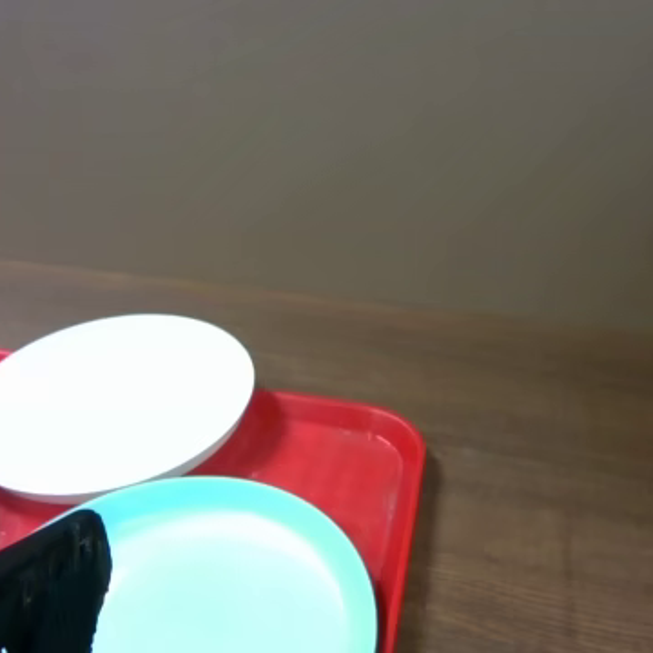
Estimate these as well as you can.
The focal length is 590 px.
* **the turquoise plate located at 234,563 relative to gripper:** Left: 3 inches; down: 7 inches; forward: 6 inches
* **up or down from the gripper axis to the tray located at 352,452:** Down
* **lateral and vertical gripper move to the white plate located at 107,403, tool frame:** Left: 8 inches; down: 6 inches
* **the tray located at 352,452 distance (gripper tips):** 12 inches
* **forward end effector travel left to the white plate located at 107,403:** 11 inches
